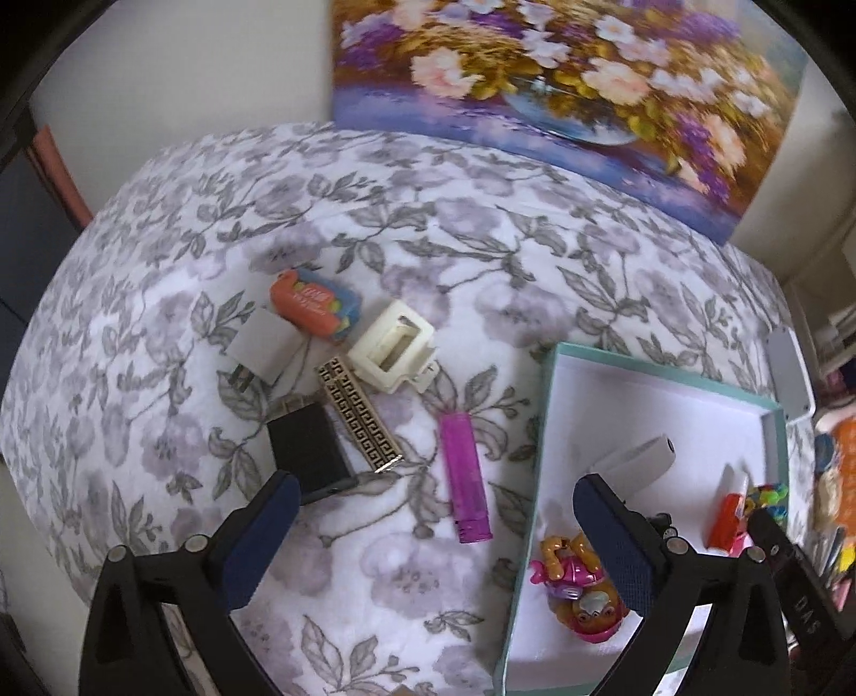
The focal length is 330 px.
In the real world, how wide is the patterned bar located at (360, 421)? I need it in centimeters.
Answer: around 2.1 centimeters
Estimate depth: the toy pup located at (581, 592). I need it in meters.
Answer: around 0.142 meters
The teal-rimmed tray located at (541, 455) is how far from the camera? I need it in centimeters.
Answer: around 17.5 centimeters
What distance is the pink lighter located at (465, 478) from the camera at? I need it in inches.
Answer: around 7.4 inches
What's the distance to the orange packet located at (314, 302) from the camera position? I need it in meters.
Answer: around 0.215 meters
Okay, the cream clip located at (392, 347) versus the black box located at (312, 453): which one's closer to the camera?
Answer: the black box
